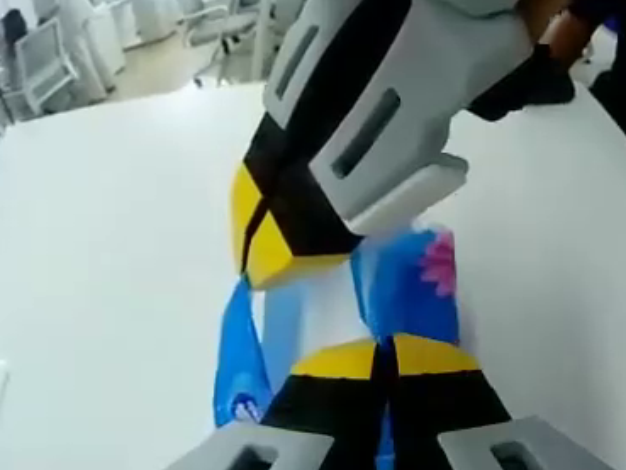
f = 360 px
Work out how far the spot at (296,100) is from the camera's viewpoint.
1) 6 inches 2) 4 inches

2) 4 inches

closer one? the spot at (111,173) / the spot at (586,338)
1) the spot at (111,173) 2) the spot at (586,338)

2) the spot at (586,338)

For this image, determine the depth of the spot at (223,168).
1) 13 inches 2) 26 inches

1) 13 inches

